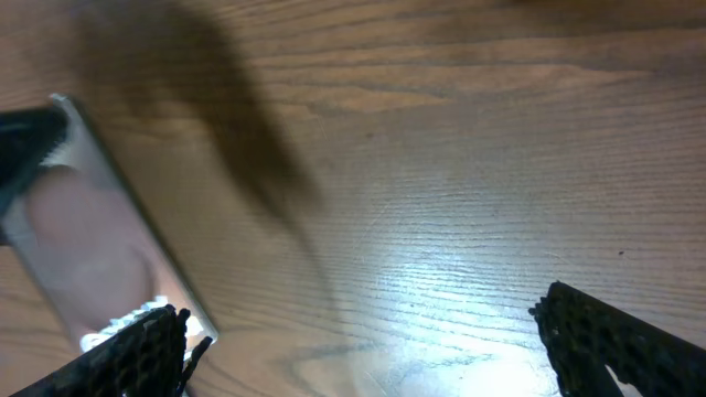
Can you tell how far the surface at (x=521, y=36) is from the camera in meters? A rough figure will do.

0.21 m

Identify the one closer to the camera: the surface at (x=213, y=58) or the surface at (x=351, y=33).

the surface at (x=351, y=33)

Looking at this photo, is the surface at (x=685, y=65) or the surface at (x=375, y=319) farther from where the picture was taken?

the surface at (x=375, y=319)

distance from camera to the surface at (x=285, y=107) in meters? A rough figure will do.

0.28 m

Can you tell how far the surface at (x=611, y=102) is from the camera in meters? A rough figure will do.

0.20 m

